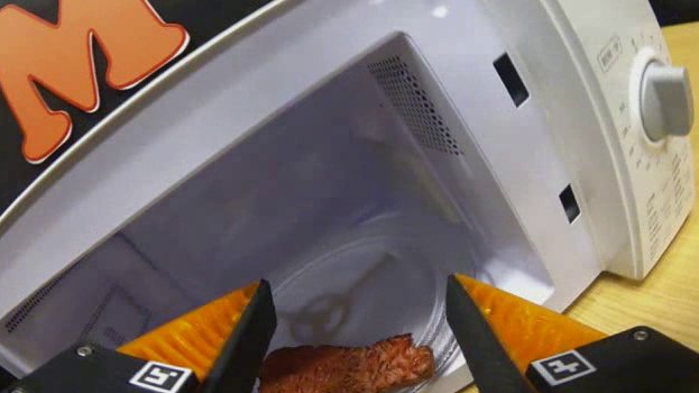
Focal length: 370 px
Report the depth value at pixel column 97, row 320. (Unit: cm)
about 22.8 centimeters
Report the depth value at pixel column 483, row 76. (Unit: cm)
about 11.4 centimeters
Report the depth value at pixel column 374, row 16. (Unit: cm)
about 10.2 centimeters
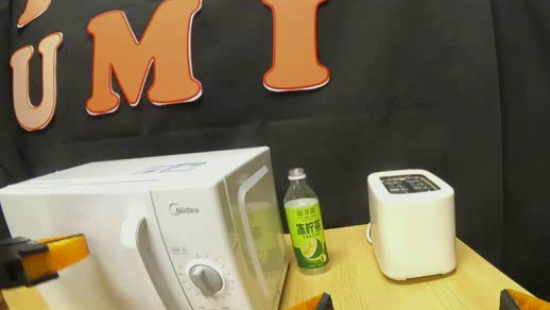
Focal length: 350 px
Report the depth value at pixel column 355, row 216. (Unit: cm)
about 87.9 centimeters
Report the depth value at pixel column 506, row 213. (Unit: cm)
about 84.1 centimeters
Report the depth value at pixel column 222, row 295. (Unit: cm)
about 35.6 centimeters
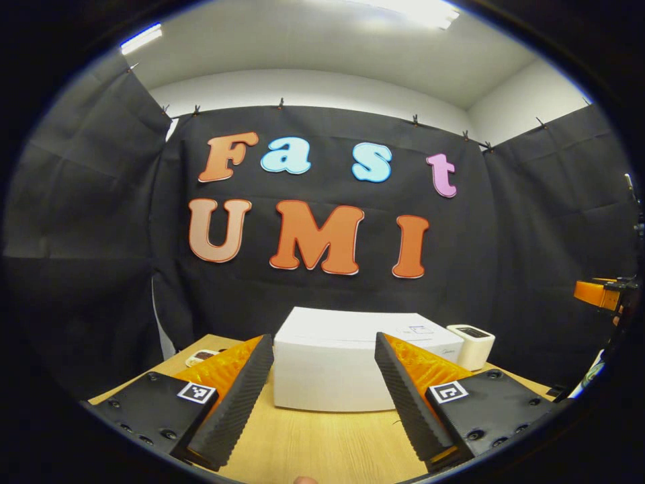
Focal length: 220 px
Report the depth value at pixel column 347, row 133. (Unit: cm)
about 96.8 centimeters
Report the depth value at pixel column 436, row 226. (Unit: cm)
about 92.3 centimeters
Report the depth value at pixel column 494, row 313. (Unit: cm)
about 83.3 centimeters
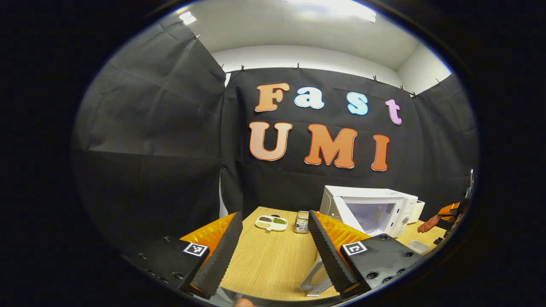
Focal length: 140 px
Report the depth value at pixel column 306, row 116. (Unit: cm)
about 94.1 centimeters
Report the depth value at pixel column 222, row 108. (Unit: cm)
about 107.2 centimeters
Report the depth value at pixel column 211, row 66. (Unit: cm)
about 83.4 centimeters
